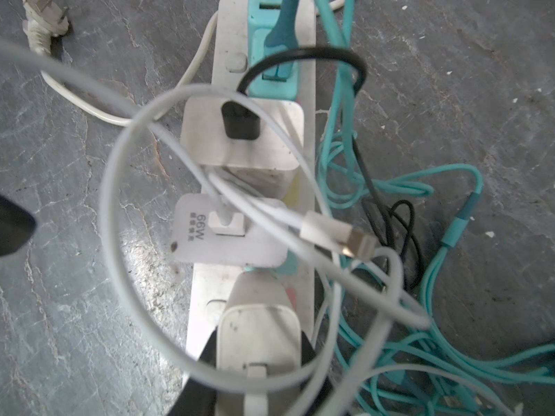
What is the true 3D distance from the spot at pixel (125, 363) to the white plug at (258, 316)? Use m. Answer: 0.153 metres
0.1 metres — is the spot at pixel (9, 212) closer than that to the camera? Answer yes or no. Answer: Yes
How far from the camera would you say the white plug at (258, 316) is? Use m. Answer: 0.073 metres
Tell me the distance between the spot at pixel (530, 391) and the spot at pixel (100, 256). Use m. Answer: 0.323 metres
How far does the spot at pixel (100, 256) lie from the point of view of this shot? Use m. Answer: 0.172 metres
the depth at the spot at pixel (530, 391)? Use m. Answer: 0.174 metres
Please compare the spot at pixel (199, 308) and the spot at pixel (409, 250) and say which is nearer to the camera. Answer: The spot at pixel (199, 308)
